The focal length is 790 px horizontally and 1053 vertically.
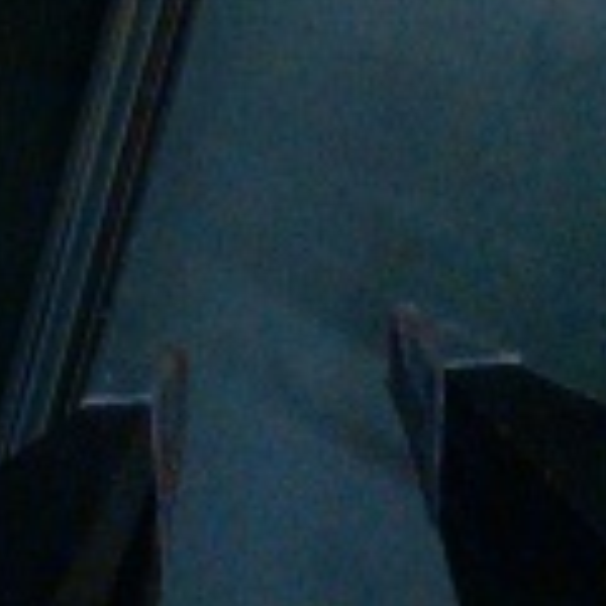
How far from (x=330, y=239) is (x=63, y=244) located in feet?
0.501

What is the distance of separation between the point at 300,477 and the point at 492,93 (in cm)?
19.1

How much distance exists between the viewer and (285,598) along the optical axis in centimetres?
45.9

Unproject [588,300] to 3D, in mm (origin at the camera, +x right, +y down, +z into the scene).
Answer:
(146, -1, 410)

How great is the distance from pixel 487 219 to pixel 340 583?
6.74 inches

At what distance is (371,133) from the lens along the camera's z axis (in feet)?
1.436

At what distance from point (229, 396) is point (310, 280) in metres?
0.071

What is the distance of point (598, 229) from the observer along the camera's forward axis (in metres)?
0.408

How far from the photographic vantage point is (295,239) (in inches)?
17.77

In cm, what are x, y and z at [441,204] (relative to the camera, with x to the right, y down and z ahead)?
(7.5, -4.0, 42.9)

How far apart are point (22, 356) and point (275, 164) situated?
0.171 metres

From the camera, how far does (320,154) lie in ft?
1.461

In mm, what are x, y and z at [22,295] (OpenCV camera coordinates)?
(-160, -3, 445)

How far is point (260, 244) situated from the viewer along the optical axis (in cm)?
45.7

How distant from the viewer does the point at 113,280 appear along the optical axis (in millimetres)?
487

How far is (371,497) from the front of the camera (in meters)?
0.443

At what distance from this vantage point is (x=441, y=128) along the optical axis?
1.402ft

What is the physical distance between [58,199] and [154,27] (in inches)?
3.60
